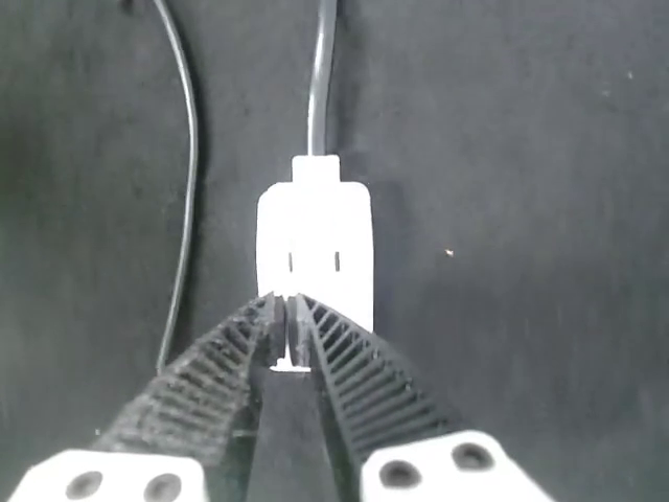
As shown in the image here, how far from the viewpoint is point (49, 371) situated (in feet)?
0.493

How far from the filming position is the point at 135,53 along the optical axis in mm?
132

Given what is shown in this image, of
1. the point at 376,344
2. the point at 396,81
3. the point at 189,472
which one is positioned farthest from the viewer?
the point at 396,81

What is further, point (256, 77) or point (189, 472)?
point (256, 77)

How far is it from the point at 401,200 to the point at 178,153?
0.213 feet

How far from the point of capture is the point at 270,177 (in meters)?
0.135

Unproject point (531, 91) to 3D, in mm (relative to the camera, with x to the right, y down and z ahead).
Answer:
(54, -40, 126)

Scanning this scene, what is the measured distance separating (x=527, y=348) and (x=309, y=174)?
81mm

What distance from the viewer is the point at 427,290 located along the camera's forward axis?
137 millimetres

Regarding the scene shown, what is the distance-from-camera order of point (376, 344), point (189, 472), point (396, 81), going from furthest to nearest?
point (396, 81) → point (376, 344) → point (189, 472)

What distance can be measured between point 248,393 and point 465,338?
0.072m

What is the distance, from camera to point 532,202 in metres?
0.131

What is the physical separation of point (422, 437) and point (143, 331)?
0.096 meters

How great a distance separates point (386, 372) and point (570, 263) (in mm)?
69

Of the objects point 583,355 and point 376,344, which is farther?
point 583,355

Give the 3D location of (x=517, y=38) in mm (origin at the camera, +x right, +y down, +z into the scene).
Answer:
(49, -54, 124)

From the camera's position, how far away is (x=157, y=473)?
7.3 cm

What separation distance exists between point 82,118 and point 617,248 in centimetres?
15.4

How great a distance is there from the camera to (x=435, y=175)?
13.1 centimetres

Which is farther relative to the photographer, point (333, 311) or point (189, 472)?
point (333, 311)

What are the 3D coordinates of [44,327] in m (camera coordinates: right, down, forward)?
(-0.088, 0.026, 0.148)

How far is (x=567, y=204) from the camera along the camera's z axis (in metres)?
0.130

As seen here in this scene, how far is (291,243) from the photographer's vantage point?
122mm
